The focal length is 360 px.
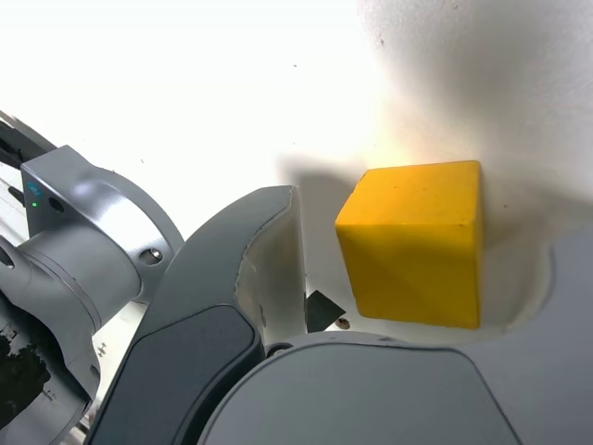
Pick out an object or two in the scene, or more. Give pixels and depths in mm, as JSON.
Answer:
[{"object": "yellow cube", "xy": [417, 245], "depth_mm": 104}]

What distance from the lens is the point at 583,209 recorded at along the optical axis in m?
0.117

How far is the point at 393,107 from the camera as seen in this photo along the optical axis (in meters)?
0.126

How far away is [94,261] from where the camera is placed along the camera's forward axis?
0.651ft

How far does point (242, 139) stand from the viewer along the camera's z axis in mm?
161

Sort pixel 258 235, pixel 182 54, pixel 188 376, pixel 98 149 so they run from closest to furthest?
1. pixel 188 376
2. pixel 258 235
3. pixel 182 54
4. pixel 98 149

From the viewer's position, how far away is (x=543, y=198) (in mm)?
121

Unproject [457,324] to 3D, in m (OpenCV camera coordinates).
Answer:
(0.051, 0.032, 0.113)

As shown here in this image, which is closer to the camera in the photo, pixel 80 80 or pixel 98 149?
pixel 80 80

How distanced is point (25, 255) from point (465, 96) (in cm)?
20.9

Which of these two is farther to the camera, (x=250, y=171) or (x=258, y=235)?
(x=250, y=171)

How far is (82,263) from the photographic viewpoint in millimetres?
194

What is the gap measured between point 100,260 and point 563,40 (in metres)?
0.220

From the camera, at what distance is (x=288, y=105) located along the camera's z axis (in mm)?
142

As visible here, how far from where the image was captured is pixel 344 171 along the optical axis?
0.148 meters

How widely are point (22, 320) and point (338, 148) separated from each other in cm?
16.3

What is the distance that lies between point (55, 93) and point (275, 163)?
0.137 meters

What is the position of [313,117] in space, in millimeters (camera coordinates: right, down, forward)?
(8, -41, 140)
